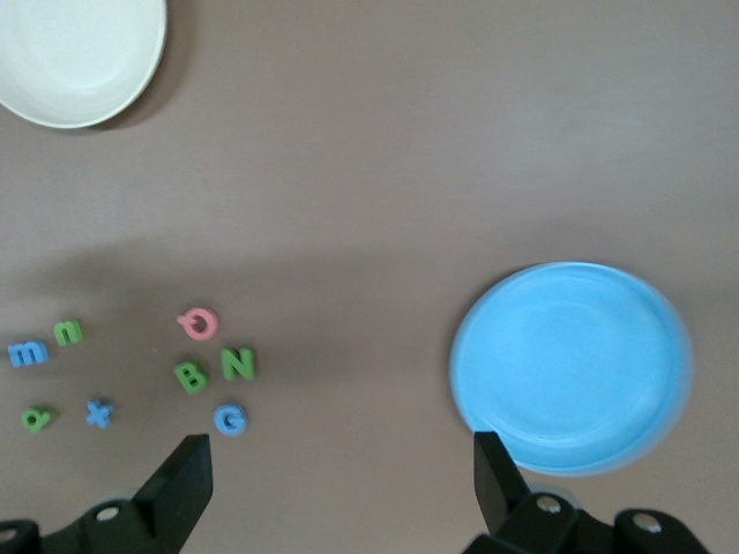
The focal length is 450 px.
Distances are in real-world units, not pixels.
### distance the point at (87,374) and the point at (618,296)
53.5 centimeters

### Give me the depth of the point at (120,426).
47.9 centimeters

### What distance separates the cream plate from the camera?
40.8 centimeters

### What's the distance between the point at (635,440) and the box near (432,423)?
box not found

